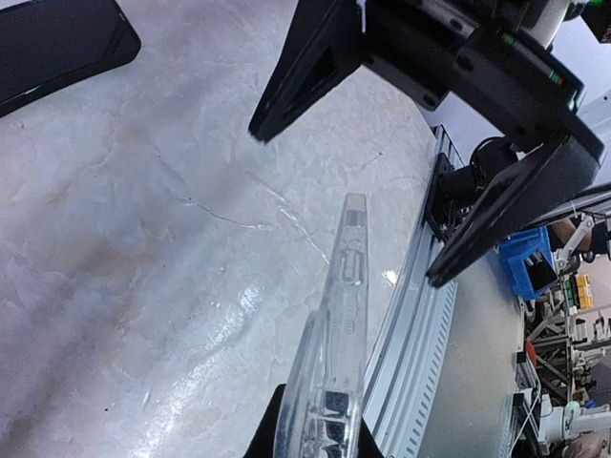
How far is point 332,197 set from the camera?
1.011 feet

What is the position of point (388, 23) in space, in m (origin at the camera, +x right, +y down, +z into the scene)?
(0.037, -0.093, 0.130)

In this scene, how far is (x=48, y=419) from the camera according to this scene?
108 mm

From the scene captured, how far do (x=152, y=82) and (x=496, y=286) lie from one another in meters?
0.695

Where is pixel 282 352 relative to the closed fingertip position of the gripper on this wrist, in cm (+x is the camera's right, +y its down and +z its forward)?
(-1.8, 3.3, 12.6)

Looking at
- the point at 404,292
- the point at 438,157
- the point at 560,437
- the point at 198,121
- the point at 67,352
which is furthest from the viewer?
the point at 560,437

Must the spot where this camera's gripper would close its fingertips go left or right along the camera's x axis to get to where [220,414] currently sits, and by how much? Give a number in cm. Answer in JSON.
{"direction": "left", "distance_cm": 5.2}

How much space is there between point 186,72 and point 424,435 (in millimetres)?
418

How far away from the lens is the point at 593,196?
55.0 cm

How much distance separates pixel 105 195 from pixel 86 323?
0.071m

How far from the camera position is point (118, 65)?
181mm

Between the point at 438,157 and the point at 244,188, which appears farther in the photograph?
the point at 438,157

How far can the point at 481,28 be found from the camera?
0.100 meters

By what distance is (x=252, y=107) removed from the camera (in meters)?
0.266

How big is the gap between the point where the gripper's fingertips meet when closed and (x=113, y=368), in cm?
11.1

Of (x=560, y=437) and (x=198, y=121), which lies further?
(x=560, y=437)

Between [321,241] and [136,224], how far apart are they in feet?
0.499

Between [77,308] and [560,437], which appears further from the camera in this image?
[560,437]

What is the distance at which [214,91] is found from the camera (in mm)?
241

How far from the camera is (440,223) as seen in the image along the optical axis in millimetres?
452

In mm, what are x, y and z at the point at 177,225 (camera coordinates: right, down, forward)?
(-77, -2, 192)

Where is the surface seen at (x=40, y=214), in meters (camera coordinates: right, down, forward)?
(-0.135, -0.008, 0.134)

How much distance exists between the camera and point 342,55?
14.3cm

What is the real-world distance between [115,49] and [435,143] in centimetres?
55.1

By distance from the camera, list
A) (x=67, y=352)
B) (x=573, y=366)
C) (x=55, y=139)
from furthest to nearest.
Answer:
(x=573, y=366) > (x=55, y=139) > (x=67, y=352)

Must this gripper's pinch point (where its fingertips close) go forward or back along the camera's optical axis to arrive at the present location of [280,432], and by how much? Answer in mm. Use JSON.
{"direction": "back", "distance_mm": 28}

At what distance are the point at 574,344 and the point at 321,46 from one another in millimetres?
4015
